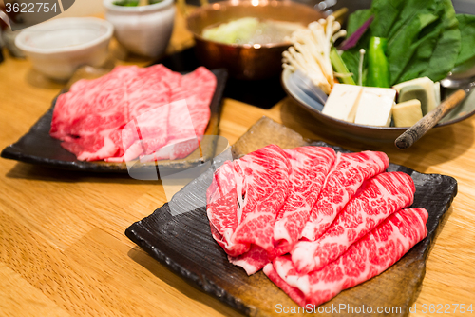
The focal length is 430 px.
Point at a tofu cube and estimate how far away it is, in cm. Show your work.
Location: (420, 90)
Endpoints: (394, 86), (439, 98)
Apparent size = √((439 - 394)² + (98 - 86)²) = 47 px
True size ≈ 4.9 cm
Depth = focal length × true size / apparent size = 430 × 4.9 / 47 = 44.8 cm
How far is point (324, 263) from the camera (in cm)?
33.0
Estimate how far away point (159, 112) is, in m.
0.453
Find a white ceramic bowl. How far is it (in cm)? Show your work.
Location: (66, 45)
Endpoints: (20, 49), (111, 36)
Apparent size = √((111 - 20)² + (49 - 36)²) = 92 px
True size ≈ 13.0 cm
Depth = focal length × true size / apparent size = 430 × 13.0 / 92 = 60.8 cm
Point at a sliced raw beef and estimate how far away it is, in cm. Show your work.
Location: (134, 114)
Endpoints: (52, 126), (210, 101)
Apparent size = √((210 - 52)² + (126 - 101)²) = 160 px
True size ≈ 17.8 cm
Depth = focal length × true size / apparent size = 430 × 17.8 / 160 = 47.8 cm
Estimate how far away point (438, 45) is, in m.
0.487
